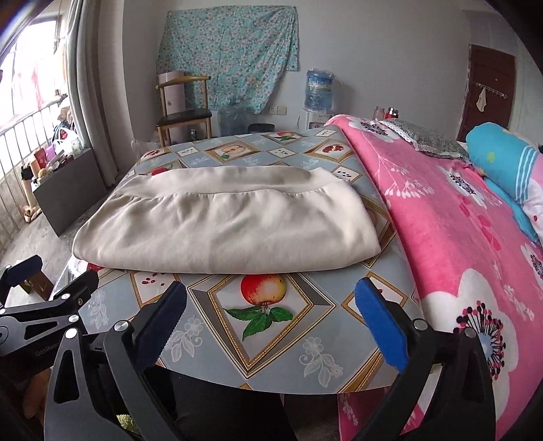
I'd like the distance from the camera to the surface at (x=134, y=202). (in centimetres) 34 cm.
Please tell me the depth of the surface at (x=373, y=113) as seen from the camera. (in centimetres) 180 cm.
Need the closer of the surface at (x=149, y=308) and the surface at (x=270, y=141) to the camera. The surface at (x=149, y=308).
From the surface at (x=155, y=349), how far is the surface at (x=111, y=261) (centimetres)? 25 cm.
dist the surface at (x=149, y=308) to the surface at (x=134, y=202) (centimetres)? 34 cm.
